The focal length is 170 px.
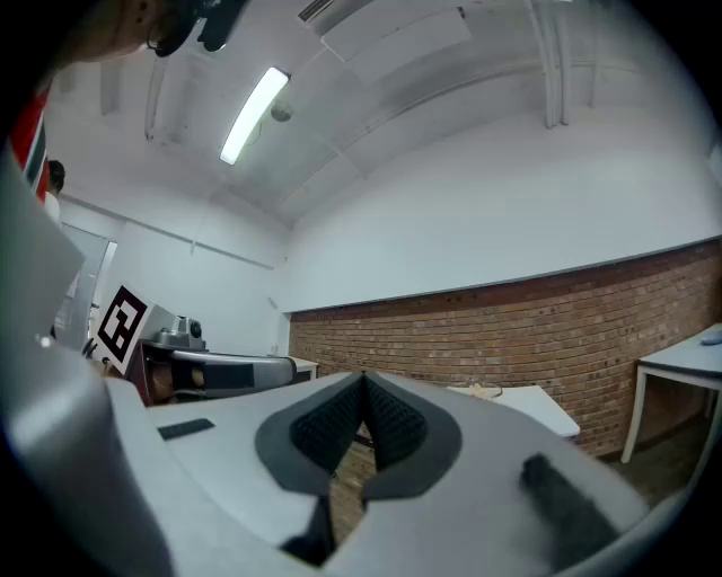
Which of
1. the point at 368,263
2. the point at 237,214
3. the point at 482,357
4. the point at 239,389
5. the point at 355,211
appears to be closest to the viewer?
the point at 239,389

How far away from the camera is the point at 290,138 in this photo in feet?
5.03

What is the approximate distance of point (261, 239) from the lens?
2.46m

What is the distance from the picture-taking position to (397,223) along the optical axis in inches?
60.42

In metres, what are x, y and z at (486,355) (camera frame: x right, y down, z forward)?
(0.846, 0.468, 0.991)

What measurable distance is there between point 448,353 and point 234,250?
2871 mm

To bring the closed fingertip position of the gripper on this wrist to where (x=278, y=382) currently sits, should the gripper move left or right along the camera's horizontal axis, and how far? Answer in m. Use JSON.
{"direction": "left", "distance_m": 0.065}

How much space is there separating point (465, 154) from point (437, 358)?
1.85 metres

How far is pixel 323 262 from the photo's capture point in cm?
210.3

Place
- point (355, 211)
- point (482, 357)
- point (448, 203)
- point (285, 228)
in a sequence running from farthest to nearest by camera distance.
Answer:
point (285, 228), point (355, 211), point (448, 203), point (482, 357)

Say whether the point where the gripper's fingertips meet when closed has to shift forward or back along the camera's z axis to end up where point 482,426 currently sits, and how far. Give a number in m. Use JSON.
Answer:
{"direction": "back", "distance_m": 0.064}

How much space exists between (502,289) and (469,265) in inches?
11.88

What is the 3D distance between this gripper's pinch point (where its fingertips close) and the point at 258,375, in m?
0.08

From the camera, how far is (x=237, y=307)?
2.03 meters

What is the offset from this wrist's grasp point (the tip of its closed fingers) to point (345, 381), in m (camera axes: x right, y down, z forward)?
(-0.004, 0.003, -0.013)

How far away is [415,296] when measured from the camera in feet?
4.70

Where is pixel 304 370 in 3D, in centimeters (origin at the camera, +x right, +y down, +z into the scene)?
(-70.9, 95.9, 181.8)

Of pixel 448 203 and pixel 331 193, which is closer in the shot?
pixel 448 203

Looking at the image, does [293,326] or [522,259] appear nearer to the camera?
[522,259]

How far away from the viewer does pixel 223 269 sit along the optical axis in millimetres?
1940

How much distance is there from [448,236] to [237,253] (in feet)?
8.75

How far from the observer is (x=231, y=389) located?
0.330 ft

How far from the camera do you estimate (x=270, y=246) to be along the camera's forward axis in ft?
8.49

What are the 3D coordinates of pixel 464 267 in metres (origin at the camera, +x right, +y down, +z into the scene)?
(0.703, -0.146, 1.103)

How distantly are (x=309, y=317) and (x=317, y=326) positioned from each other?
0.23m

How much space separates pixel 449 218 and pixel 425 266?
17.73 inches

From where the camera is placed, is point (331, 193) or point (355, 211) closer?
point (355, 211)
